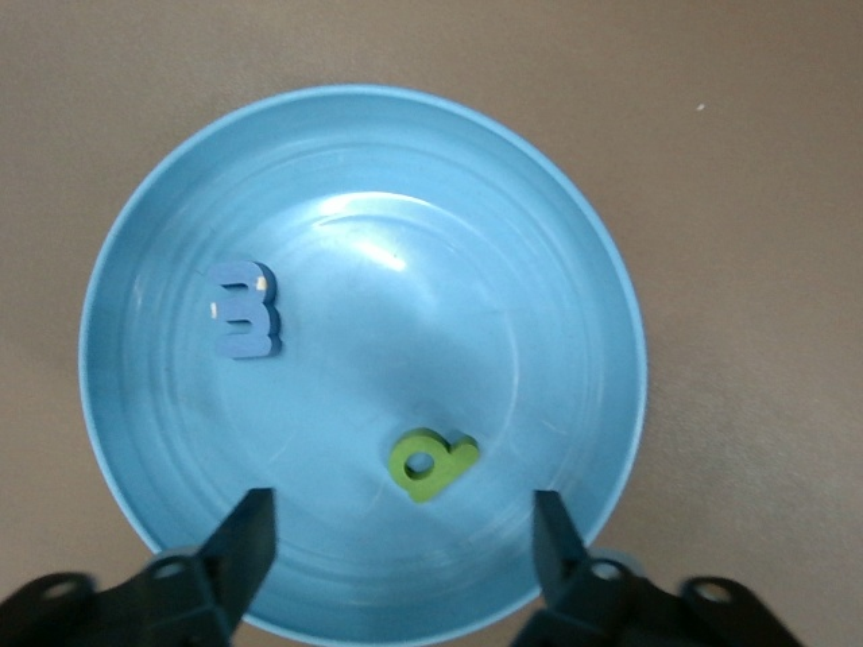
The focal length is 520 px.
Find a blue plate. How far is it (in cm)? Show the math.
Position in the image: (366, 175)
Edges: (132, 195), (596, 535)
Size in pixels = sqrt((596 - 132)^2 + (535 - 195)^2) = 575 px
Real size: about 19.8 cm
Depth = focal length * real size / size in pixels = 520 * 19.8 / 575 = 17.9 cm
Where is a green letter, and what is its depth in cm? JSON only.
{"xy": [432, 465], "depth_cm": 20.0}
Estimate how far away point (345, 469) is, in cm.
20.7
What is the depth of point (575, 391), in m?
0.191
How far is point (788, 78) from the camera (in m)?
0.186
